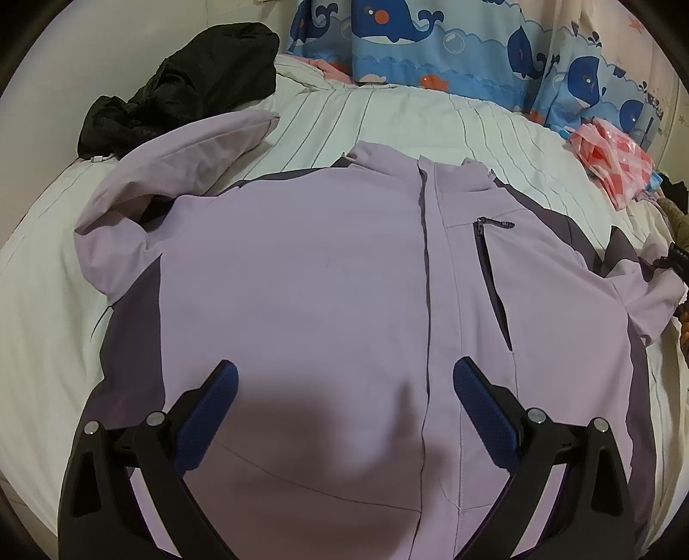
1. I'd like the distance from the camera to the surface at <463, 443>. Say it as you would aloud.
Five inches.
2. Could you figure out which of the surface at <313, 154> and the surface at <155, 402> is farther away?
The surface at <313, 154>.
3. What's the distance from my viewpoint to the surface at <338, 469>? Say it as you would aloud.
Five inches.
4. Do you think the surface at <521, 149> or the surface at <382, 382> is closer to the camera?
The surface at <382, 382>.
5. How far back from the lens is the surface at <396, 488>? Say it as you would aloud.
Five inches.
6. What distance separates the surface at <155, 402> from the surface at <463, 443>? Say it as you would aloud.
Eight inches.
